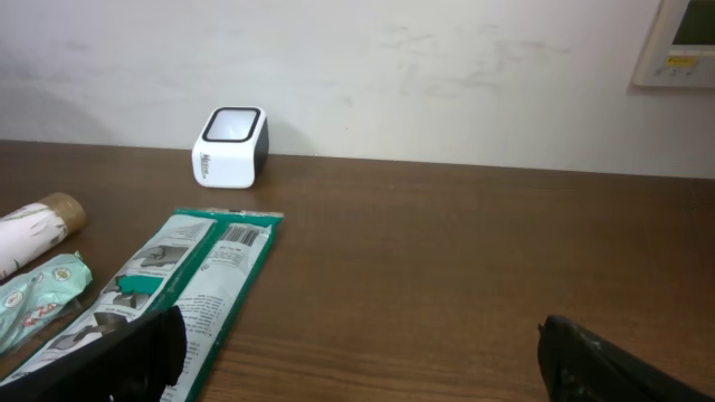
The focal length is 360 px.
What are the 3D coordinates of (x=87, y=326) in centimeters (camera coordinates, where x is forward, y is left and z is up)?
(28.7, 21.3, -10.2)

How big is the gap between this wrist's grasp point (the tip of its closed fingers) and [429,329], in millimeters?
236

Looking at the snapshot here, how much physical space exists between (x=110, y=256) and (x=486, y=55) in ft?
1.795

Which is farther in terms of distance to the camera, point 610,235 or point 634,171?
point 634,171

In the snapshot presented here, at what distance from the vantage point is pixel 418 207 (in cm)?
48.9

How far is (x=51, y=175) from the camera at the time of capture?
0.565 metres

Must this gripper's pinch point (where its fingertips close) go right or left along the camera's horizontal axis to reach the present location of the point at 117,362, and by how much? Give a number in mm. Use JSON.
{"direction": "left", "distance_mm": 47}

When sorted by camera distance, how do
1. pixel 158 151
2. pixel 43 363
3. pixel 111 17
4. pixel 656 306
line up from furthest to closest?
pixel 158 151
pixel 111 17
pixel 656 306
pixel 43 363

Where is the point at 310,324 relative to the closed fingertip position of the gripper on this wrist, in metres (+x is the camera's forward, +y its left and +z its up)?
(0.217, 0.038, -0.073)

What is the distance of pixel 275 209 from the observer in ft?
1.575

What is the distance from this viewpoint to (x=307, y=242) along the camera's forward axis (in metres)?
0.415

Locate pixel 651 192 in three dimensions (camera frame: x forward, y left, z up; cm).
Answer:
(53.1, -44.0, 1.0)

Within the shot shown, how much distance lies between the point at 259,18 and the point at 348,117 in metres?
0.199

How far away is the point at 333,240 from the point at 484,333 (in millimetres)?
188

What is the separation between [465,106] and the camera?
56.3 cm

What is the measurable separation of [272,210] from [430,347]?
0.893 ft

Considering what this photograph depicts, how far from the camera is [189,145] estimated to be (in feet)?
2.186

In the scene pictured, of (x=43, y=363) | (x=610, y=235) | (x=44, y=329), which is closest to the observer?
(x=43, y=363)

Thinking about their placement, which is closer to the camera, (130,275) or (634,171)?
(130,275)

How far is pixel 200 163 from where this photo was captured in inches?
20.20

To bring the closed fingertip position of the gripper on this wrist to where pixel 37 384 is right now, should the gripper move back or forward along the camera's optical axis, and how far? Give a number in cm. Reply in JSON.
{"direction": "back", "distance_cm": 3.6}

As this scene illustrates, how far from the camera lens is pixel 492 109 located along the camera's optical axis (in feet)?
1.835

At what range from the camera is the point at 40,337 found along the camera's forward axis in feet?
0.974

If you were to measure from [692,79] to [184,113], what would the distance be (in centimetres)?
77.3

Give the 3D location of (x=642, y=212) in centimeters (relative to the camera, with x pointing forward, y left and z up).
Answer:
(48.1, -38.7, -1.8)

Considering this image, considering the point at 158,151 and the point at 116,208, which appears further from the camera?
the point at 158,151

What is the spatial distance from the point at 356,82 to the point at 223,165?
0.239 m
